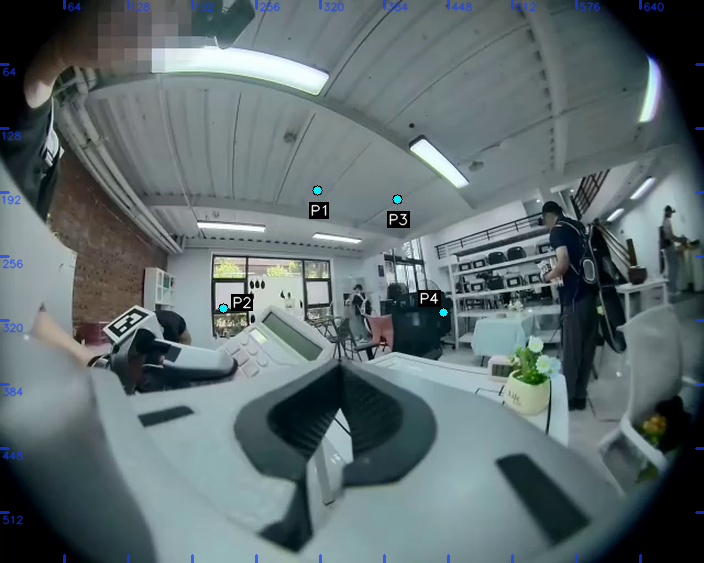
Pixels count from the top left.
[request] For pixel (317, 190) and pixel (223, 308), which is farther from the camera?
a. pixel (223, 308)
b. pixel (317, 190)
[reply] a.
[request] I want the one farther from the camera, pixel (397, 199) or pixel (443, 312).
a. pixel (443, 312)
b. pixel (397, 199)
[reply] b.
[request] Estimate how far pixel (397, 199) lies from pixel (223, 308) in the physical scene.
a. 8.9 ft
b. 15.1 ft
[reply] b.
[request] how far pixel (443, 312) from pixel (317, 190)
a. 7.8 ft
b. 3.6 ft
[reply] a.
